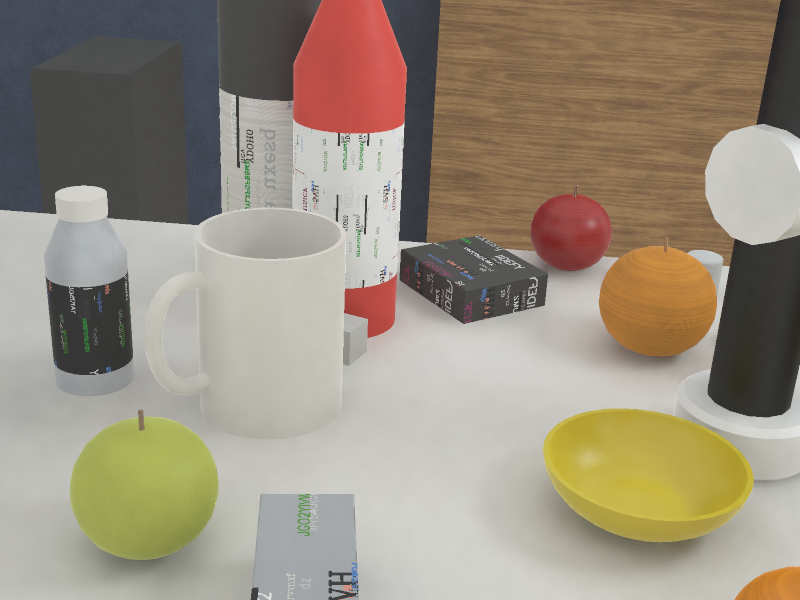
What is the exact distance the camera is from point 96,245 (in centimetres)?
65.0

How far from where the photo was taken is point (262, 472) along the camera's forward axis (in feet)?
2.010

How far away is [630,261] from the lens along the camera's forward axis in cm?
74.8

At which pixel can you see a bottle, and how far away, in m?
[88, 296], 0.655 m

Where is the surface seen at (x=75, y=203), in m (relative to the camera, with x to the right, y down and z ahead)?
(-0.191, -0.057, 0.640)

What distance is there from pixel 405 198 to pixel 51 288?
2.344 meters

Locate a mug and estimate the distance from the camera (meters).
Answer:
(262, 322), 0.614 meters

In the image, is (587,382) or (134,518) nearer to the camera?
(134,518)

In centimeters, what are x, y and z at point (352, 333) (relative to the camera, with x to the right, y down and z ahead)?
(-3.2, 2.2, 72.9)

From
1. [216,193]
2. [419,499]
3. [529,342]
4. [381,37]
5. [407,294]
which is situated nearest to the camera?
[419,499]

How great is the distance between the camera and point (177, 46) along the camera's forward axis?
2.403 m

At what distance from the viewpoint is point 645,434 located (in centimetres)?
63.1

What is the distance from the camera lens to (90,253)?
648mm

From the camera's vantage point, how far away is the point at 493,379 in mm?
727

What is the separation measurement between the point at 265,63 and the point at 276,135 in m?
0.051

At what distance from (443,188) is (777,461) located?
6.832 feet

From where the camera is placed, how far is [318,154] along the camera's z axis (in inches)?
28.36

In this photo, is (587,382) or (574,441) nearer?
(574,441)

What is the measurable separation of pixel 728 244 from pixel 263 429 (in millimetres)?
2205
